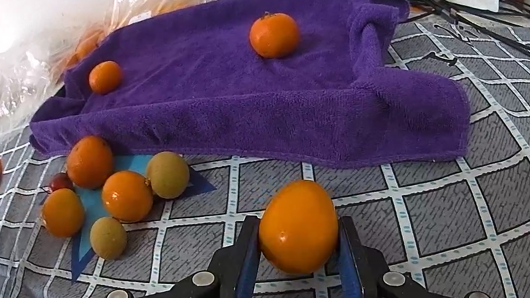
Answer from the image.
Operator: how wide the orange near (299, 220) is? Round it. Tell me briefly.
Robot: I'd put it at 3 cm.
Operator: which one is more distant the purple towel near (195, 91) or the small yellow fruit near (107, 232)
Tell me briefly.
Robot: The purple towel is the farther one.
